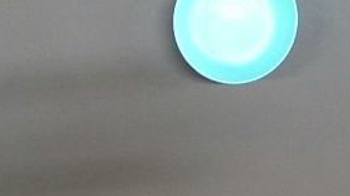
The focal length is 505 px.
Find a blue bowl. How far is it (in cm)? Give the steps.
Pixel: (234, 19)
Endpoints: (172, 20), (298, 20)
Apparent size = 298 - 172 = 126 px
Physical size ~ 12.6 cm
Depth = focal length * physical size / apparent size = 505 * 12.6 / 126 = 50.5 cm
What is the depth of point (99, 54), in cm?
53.9
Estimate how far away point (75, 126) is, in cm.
56.0
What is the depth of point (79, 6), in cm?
52.6
